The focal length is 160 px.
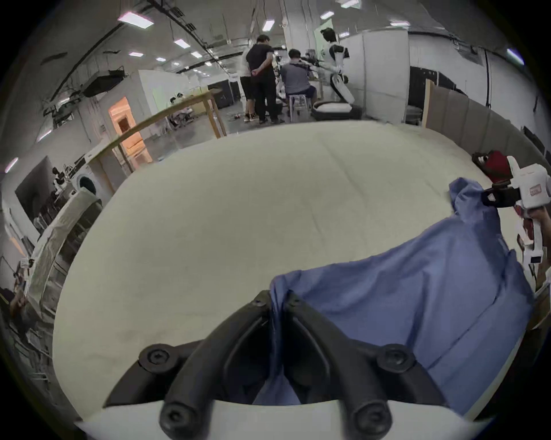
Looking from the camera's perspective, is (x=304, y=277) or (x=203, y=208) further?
(x=203, y=208)

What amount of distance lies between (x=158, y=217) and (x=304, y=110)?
314.0cm

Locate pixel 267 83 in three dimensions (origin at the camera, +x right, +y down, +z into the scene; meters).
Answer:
(-0.130, -2.098, 1.918)

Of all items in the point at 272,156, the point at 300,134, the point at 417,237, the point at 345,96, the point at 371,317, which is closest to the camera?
the point at 371,317

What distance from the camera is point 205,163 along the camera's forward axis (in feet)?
1.677

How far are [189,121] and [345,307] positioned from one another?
7056 millimetres

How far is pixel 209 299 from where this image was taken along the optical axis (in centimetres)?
19.2

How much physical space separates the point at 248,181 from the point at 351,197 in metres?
0.234

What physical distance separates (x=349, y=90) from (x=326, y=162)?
3646 mm

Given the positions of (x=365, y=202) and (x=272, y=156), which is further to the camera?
(x=272, y=156)

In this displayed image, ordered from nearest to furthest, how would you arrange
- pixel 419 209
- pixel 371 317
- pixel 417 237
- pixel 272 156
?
pixel 371 317 < pixel 417 237 < pixel 419 209 < pixel 272 156

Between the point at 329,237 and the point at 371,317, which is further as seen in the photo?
the point at 329,237

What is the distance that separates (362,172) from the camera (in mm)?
347

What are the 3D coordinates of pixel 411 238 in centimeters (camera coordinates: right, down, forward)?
(22.3, 2.9, 20.5)

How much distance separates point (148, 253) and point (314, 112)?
100.39 inches

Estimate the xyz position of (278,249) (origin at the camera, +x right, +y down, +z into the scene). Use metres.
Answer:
(0.004, 0.043, 0.235)

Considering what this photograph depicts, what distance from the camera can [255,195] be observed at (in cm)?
33.4

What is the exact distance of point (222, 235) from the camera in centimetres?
27.0

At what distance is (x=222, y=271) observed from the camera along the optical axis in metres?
0.221

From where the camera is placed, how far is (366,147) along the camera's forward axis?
0.452 m

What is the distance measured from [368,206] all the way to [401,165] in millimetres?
253

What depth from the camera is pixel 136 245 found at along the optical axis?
28.7cm

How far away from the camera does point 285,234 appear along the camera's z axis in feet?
0.828
